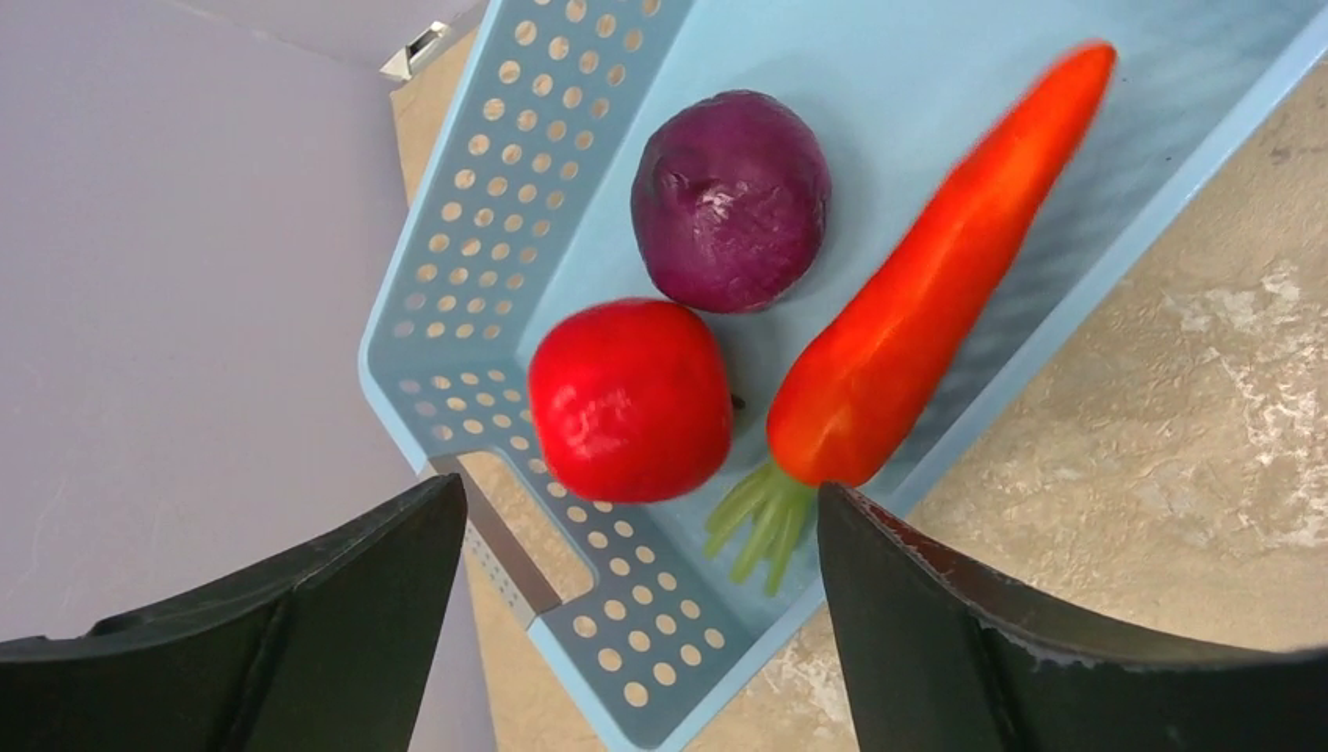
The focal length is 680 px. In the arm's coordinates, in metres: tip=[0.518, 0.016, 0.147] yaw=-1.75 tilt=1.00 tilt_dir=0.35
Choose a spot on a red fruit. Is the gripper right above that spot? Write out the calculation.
Red fruit: pixel (628, 384)
Where the gripper would land: (784, 457)
Offset right in the image: about -0.052 m
Offset up in the image: about 0.021 m
Image right, in the arm's axes = (cos(yaw), sin(yaw)) = (cos(-1.75), sin(-1.75)) = (-0.178, -0.984)
Image up, in the arm's axes = (-sin(yaw), cos(yaw)) = (0.984, -0.178)
Move = offset right * image right + offset up * image up = -0.052 * (-0.178, -0.984) + 0.021 * (0.984, -0.178) = (0.030, 0.047) m
Target = tip + move = (0.518, 0.016) + (0.030, 0.047) = (0.548, 0.063) m
Length of the move = sqrt(0.030^2 + 0.047^2) = 0.056 m
Lined up (within 0.02 m)? 0.056 >= 0.02, so no
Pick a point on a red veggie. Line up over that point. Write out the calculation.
Red veggie: pixel (869, 368)
Where the gripper would land: (784, 457)
Offset right in the image: about 0.026 m
Offset up in the image: about 0.027 m
Image right, in the arm's axes = (cos(yaw), sin(yaw)) = (cos(-1.75), sin(-1.75)) = (-0.178, -0.984)
Image up, in the arm's axes = (-sin(yaw), cos(yaw)) = (0.984, -0.178)
Move = offset right * image right + offset up * image up = 0.026 * (-0.178, -0.984) + 0.027 * (0.984, -0.178) = (0.022, -0.030) m
Target = tip + move = (0.518, 0.016) + (0.022, -0.030) = (0.540, -0.014) m
Length of the move = sqrt(0.022^2 + (-0.030)^2) = 0.037 m
Lined up before the move (within 0.02 m)? 0.037 >= 0.02, so no
